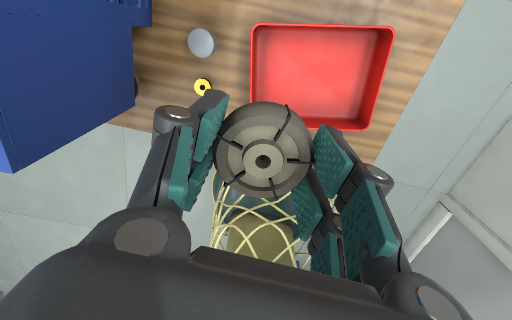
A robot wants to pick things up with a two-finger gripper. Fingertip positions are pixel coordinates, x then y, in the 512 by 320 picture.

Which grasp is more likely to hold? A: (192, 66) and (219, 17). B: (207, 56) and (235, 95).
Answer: A

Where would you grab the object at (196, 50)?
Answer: [[199, 18], [209, 64]]

